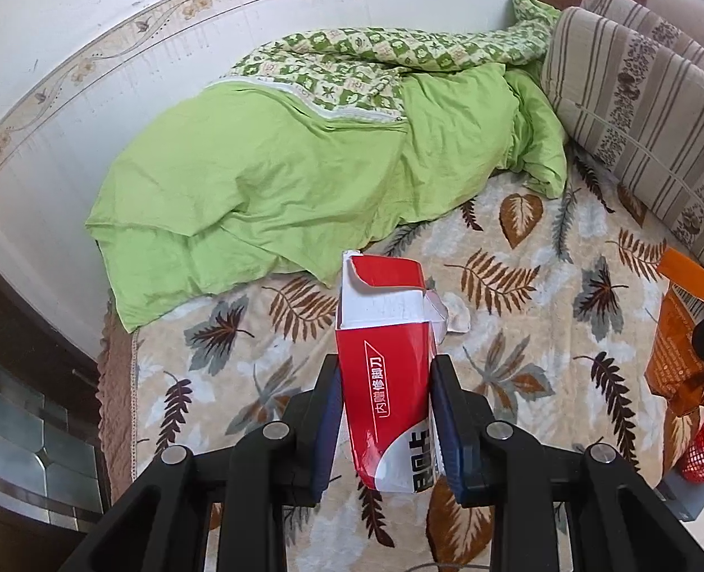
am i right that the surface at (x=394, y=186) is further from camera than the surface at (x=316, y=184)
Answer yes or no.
yes
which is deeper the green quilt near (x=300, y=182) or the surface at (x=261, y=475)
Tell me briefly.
The green quilt near (x=300, y=182) is further away.
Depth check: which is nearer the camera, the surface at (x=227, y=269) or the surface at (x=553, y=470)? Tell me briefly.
The surface at (x=553, y=470) is the nearer one.
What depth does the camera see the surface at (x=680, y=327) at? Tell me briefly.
Roughly 106 mm.
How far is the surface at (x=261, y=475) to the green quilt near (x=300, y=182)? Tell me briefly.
~547 mm
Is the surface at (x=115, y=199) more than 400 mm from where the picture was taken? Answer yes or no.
yes
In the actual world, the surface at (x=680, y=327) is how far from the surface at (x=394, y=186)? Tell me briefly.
Looks like 607 mm.
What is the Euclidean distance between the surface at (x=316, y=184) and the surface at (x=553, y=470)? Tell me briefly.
About 566 mm apart.
